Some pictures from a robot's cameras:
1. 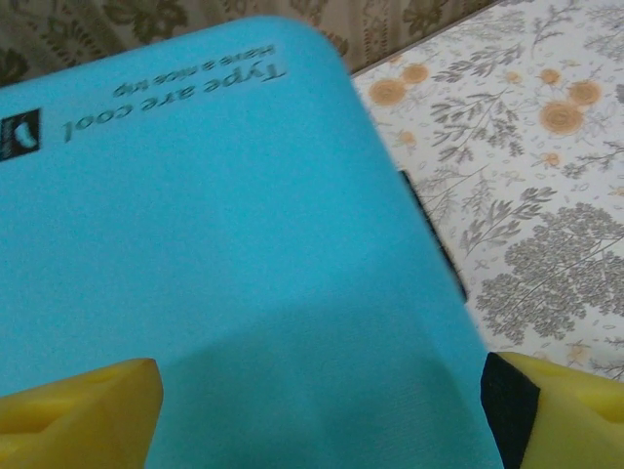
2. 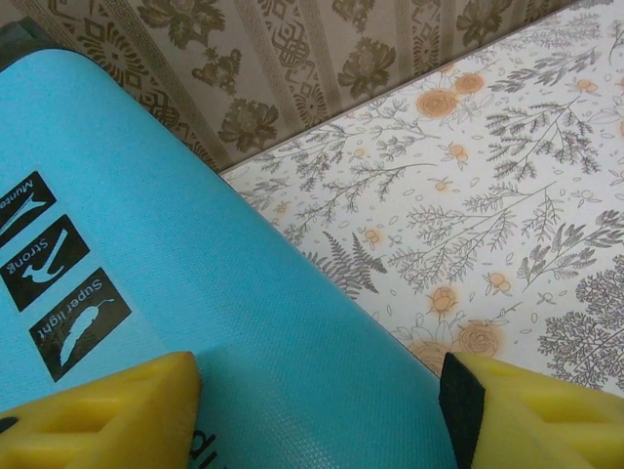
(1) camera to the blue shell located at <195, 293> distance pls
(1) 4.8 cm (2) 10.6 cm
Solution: (2)
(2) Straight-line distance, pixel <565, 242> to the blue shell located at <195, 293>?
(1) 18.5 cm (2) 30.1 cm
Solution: (2)
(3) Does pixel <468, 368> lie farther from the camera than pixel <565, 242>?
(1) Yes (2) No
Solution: (2)
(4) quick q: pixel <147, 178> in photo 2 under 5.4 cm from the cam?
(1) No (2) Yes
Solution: (1)
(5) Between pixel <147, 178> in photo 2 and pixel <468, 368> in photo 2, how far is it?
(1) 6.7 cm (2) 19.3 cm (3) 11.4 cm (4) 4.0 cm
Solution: (3)
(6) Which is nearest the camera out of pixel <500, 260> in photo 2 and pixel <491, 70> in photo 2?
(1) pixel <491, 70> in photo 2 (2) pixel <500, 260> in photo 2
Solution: (2)
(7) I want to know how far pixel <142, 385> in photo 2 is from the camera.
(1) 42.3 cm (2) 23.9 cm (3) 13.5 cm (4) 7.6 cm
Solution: (4)
